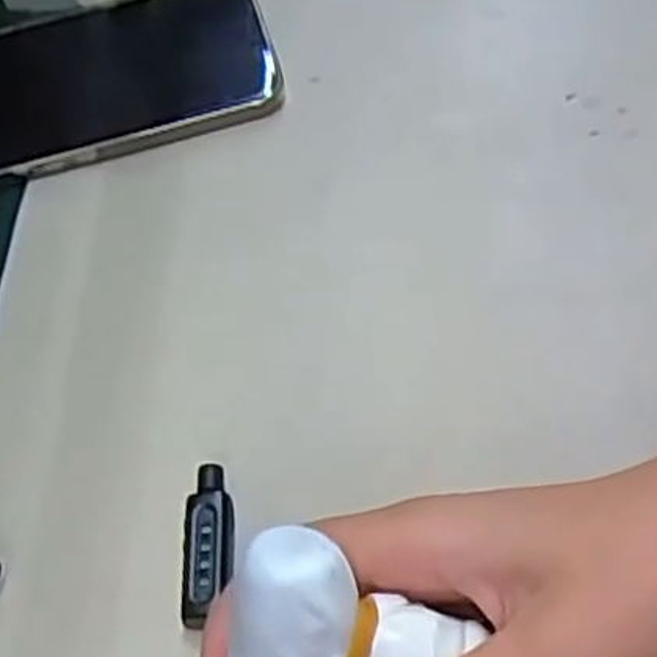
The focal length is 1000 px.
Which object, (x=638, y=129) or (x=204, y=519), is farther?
(x=638, y=129)

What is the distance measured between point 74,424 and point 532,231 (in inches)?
7.61

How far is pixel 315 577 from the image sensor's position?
23.6cm

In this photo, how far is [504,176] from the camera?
0.42 m

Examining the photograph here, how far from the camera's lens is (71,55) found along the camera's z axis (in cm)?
47.2

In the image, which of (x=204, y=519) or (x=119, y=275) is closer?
(x=204, y=519)

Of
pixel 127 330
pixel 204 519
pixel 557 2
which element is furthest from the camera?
pixel 557 2

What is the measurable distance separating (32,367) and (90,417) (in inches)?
1.37

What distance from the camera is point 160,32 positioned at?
1.553 feet

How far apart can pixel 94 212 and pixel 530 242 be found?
18.0 centimetres

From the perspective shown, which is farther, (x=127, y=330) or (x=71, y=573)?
(x=127, y=330)

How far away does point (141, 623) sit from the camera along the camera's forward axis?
0.32 meters

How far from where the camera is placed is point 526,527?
24.9 centimetres

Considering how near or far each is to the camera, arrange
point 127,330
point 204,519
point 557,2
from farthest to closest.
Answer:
1. point 557,2
2. point 127,330
3. point 204,519

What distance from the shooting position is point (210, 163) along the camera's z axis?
0.44 m

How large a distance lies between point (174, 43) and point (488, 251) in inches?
6.81

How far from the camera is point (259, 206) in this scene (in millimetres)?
427

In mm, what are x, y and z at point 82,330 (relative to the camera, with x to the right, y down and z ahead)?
(-97, 2, 404)

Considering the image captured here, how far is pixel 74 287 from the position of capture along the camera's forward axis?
416 mm

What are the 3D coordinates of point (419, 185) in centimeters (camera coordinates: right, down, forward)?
(3.8, -5.7, 42.4)

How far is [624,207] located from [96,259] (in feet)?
0.70

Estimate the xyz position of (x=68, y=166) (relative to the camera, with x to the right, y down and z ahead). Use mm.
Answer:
(-109, -66, 444)

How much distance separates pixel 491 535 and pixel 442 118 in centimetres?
24.5
